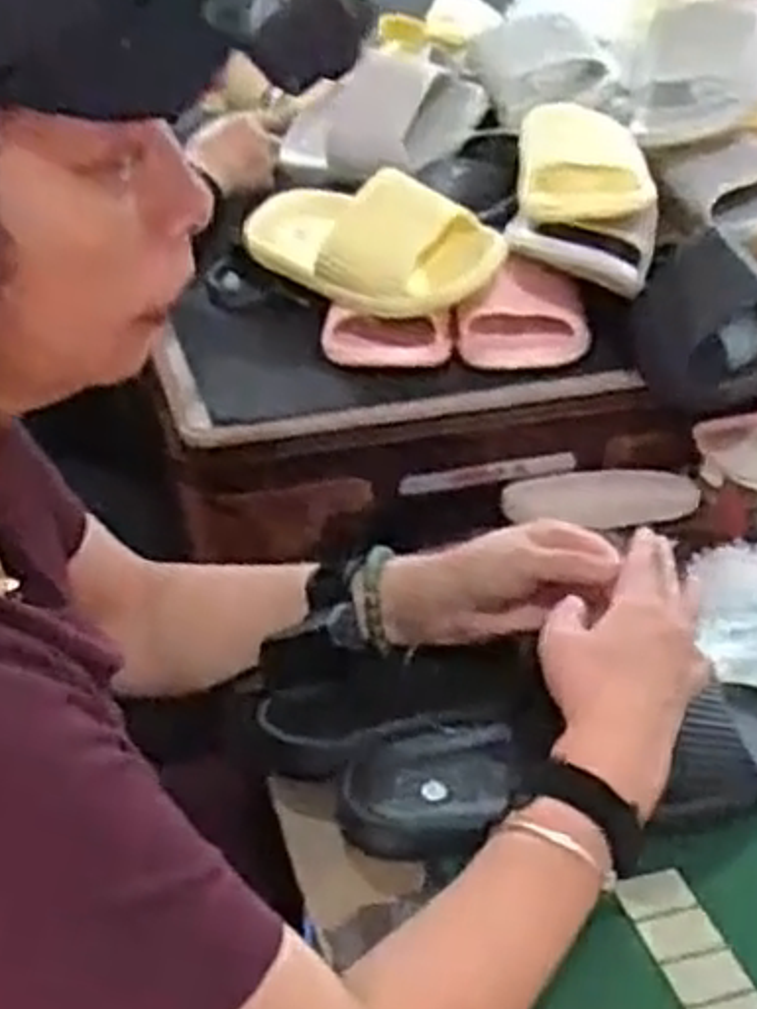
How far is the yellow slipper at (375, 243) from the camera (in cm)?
102.2
